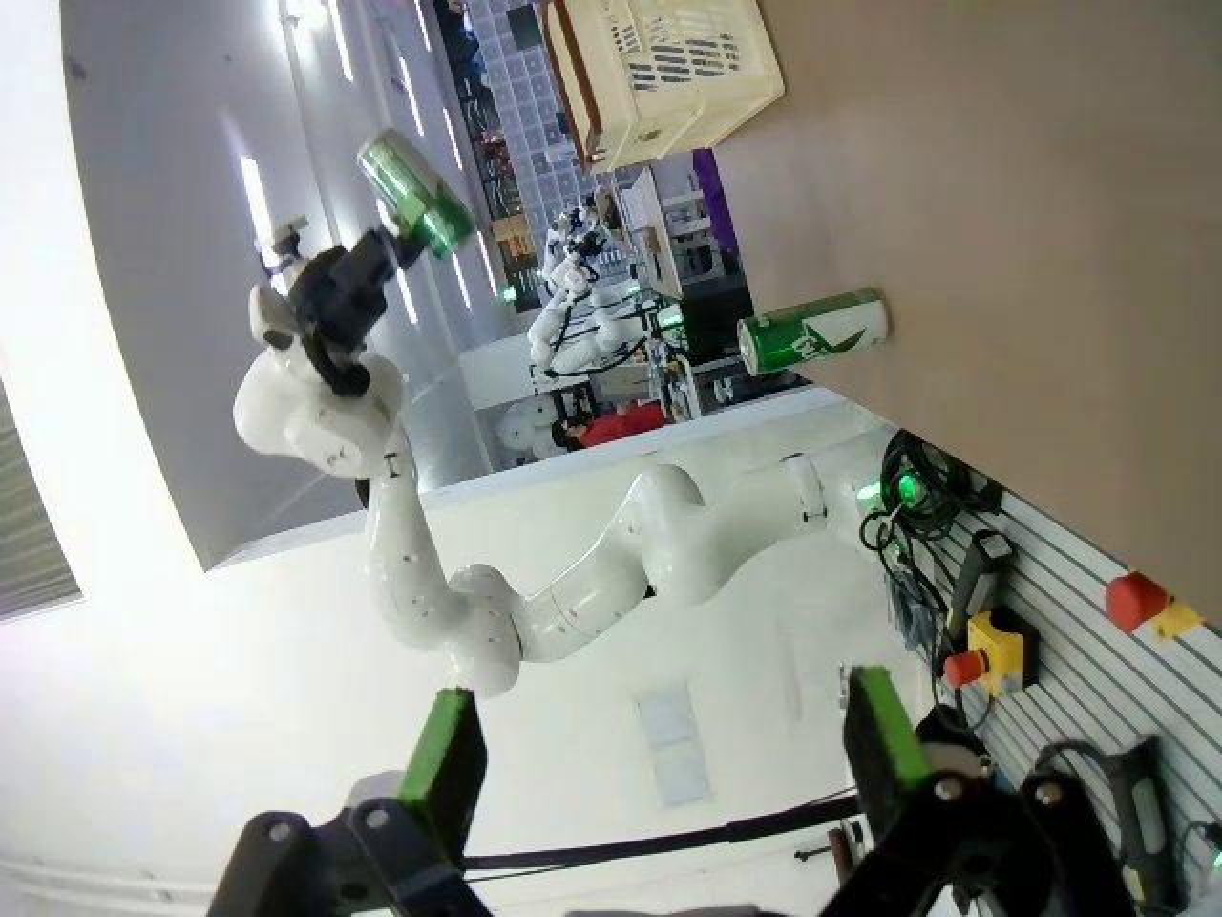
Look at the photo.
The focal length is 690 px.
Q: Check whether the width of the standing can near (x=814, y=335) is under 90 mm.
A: Yes.
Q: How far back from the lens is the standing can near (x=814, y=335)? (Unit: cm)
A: 57.4 cm.
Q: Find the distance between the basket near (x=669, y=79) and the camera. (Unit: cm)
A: 60.9 cm.
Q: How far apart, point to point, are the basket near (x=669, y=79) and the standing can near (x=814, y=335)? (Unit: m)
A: 0.300 m.
